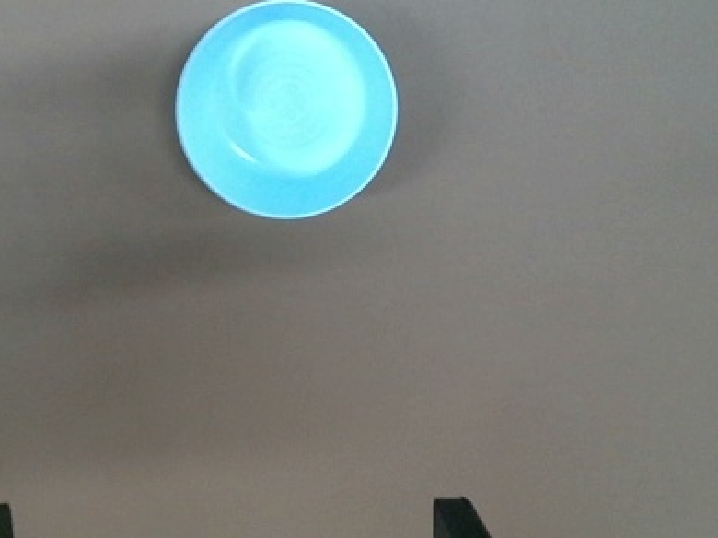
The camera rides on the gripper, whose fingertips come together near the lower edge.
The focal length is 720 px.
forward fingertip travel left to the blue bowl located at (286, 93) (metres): 0.276
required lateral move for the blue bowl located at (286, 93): right
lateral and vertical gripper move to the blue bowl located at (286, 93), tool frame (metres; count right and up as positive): (0.022, 0.124)
